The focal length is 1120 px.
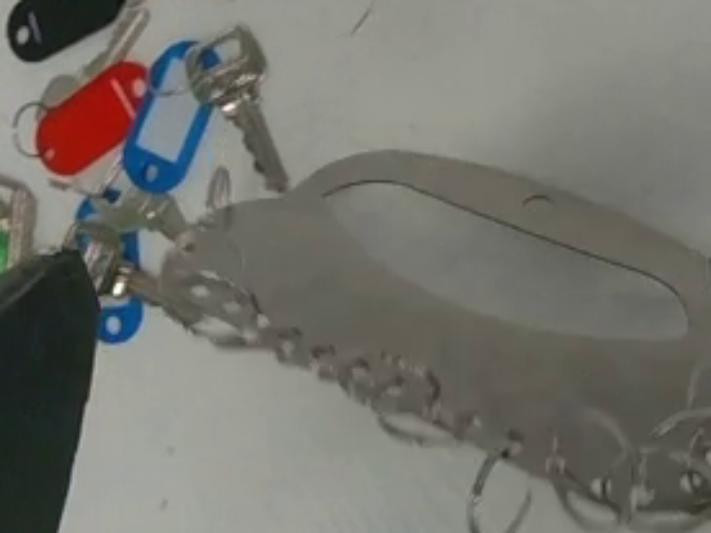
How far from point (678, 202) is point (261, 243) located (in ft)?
0.403

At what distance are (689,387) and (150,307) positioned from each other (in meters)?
0.164

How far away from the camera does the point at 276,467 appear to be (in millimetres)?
338

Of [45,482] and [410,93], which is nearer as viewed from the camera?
[45,482]

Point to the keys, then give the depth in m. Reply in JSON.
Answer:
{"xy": [122, 114], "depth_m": 0.347}

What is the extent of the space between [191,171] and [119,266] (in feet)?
0.127

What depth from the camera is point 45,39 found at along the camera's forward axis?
1.176ft

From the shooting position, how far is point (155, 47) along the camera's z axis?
344 millimetres

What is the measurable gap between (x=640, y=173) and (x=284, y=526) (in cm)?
14.7

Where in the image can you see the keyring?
(477, 284)

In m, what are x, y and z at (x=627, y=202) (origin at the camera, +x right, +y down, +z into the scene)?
(0.071, -0.017, 0.288)

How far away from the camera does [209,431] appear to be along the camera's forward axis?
347 millimetres

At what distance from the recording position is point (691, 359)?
28.4 cm

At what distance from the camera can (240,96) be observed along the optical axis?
1.091 feet

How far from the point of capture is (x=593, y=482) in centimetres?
29.8

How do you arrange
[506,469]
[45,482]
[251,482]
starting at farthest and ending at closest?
1. [251,482]
2. [506,469]
3. [45,482]

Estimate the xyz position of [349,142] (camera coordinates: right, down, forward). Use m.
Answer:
(-0.002, -0.036, 0.320)

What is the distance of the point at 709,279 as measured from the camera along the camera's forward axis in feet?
0.909

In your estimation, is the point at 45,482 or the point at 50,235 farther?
the point at 50,235
